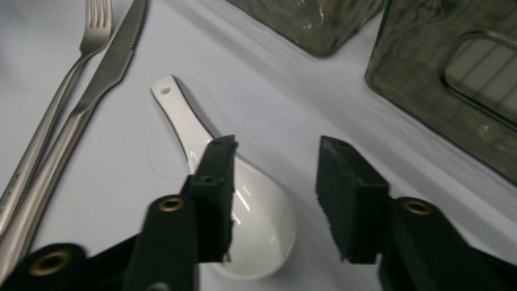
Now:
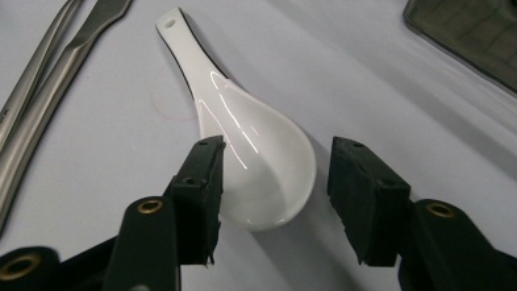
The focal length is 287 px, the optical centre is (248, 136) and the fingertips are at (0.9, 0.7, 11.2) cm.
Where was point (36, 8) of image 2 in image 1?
[42, 75]
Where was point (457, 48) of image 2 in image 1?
[411, 107]
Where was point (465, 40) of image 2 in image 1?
[416, 101]
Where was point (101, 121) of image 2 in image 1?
[104, 182]
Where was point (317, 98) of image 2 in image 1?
[294, 155]
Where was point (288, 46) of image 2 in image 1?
[267, 108]
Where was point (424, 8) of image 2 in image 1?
[381, 73]
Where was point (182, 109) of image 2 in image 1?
[176, 168]
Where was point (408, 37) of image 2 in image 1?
[370, 97]
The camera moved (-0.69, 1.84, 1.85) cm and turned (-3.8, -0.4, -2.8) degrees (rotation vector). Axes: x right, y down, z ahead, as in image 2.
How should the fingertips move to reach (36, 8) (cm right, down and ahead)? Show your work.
In image 1: (42, 75)
Lens distortion: small
With the camera's turn undone = (42, 75) rotated by (3.8, 0.4, 2.8) degrees = (45, 45)
Parallax in y = 45 − 8 = 37 px
Pixels from centre = 45 − 136 = -91 px
Depth = (focal length × move down − pixels from centre × move ahead) / parallax = (287 × 1.84 − (-91) × 1.85) / 37 = (528.08 − (-168.35)) / 37 = 696.43 / 37 = 18.8 cm
Right of the camera ≈ -14.0 cm
Down from the camera ≈ -8.5 cm
From the fingertips = (right, down, depth) − fingertips = (-14.0, -8.5, 18.8) − (0.9, 0.7, 11.2) = (-14.9, -9.2, 7.6) cm
Between the fingers? no
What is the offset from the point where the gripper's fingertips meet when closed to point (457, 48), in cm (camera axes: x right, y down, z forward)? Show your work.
In image 1: (411, 107)
Lens distortion: small
With the camera's turn undone = (411, 107) rotated by (3.8, 0.4, 2.8) degrees = (417, 96)
Parallax in y = 96 − 48 = 48 px
Pixels from centre = 96 − 136 = -40 px
Depth = (focal length × move down − pixels from centre × move ahead) / parallax = (287 × 1.84 − (-40) × 1.85) / 48 = (528.08 − (-74)) / 48 = 602.08 / 48 = 12.5 cm
Right of the camera = (x − centre x) × depth / focal length = (457 − 248) × 12.5 / 287 = 9.1 cm
Down from the camera = (y − centre y) × depth / focal length = (48 − 136) × 12.5 / 287 = -3.8 cm
From the fingertips = (right, down, depth) − fingertips = (9.1, -3.8, 12.5) − (0.9, 0.7, 11.2) = (8.2, -4.5, 1.3) cm
Between the fingers? no
